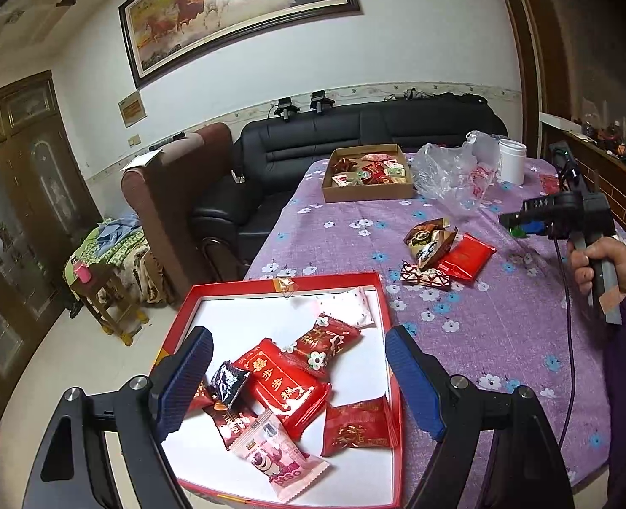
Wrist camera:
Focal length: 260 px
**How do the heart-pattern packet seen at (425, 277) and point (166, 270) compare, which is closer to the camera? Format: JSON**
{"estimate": "heart-pattern packet seen at (425, 277)"}

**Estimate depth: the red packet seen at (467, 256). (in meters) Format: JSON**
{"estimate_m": 0.324}

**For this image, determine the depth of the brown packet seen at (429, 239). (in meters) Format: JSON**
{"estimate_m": 0.341}

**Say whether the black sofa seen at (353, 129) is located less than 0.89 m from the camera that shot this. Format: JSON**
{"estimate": false}

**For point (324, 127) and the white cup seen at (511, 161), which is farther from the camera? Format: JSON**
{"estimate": "point (324, 127)"}

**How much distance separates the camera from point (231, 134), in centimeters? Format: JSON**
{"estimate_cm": 174.2}

